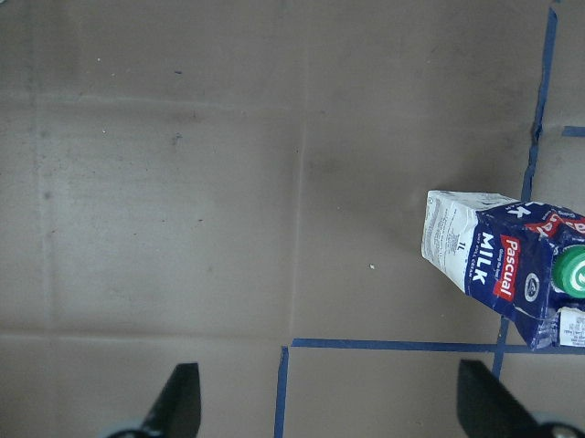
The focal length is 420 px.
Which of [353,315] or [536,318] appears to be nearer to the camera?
[536,318]

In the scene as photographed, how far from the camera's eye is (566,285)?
25.0cm

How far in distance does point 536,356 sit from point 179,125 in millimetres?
455

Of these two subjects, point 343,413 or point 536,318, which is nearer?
point 536,318

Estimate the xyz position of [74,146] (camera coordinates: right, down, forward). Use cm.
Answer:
(-20.8, -7.0, 40.2)

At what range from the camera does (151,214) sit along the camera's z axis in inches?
16.51

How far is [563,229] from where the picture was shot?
0.258 metres

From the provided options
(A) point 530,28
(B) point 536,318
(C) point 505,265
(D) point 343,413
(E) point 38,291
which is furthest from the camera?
(D) point 343,413

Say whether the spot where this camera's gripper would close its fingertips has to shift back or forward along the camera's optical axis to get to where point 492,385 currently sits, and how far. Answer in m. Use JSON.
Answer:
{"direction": "back", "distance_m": 0.036}

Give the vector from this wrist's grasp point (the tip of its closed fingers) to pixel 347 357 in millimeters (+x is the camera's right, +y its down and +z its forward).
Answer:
(47, 91, 301)

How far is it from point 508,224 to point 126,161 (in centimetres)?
33.4

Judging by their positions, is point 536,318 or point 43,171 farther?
point 43,171

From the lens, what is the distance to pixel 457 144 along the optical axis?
0.419m

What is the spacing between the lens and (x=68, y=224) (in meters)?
0.417

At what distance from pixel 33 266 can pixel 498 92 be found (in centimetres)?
49.1

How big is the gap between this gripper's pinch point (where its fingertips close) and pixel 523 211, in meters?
0.214

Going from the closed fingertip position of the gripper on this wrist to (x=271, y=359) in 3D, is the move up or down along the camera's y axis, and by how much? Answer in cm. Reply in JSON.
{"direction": "down", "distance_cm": 9.2}

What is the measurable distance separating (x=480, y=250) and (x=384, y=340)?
18.2 centimetres

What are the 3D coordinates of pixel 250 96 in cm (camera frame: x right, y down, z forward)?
(-4.0, -11.7, 40.0)

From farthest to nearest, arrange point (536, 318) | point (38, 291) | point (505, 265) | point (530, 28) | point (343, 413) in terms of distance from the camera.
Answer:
1. point (343, 413)
2. point (38, 291)
3. point (530, 28)
4. point (505, 265)
5. point (536, 318)

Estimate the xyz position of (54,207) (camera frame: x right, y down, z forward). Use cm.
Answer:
(-23.4, -1.3, 41.3)

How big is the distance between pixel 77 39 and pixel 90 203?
0.151 m

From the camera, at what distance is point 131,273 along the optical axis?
431mm

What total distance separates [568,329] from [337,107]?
0.858 feet

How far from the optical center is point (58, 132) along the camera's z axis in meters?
0.399

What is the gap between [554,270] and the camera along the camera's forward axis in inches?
10.07

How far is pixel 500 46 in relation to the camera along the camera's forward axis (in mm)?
401
